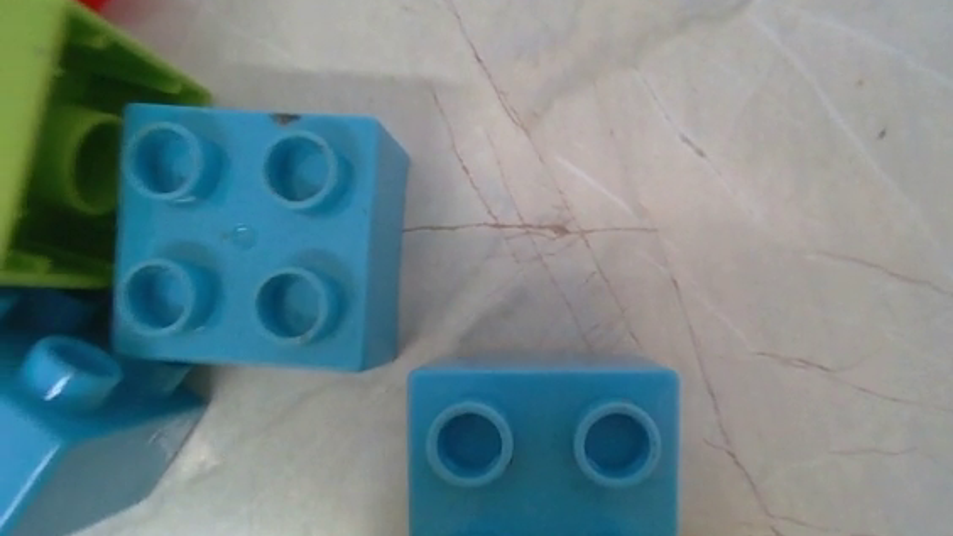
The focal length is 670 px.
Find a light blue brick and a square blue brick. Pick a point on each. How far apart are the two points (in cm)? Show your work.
Light blue brick: pixel (544, 499), depth ≈ 7.3 cm
Square blue brick: pixel (254, 237), depth ≈ 8.1 cm
Gap across the image ≈ 4.6 cm
Depth gap = 8.1 - 7.3 = 0.8 cm
Straight-line distance = √(gap across the image² + depth gap²) = √(4.6² + 0.8²) = 4.7 cm
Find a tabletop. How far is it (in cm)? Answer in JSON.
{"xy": [845, 178], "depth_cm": 9.9}
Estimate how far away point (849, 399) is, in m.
0.100
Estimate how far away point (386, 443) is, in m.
0.101
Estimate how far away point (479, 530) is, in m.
0.073
